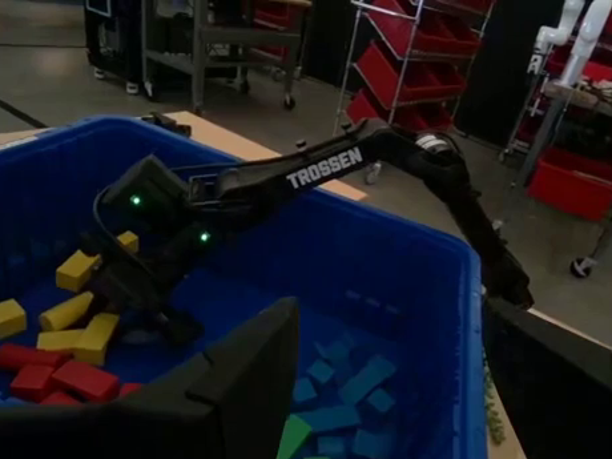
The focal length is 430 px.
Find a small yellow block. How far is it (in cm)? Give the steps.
Pixel: (3, 313)
Edges: (0, 302), (11, 335)
Apparent size = √((11 − 0)² + (335 − 302)²) = 35 px
Physical size ≈ 4.1 cm
Distance = focal length × physical size / apparent size = 430 × 4.1 / 35 = 50.4 cm
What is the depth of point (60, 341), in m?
0.50
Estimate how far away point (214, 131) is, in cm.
132.7
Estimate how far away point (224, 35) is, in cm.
325.6
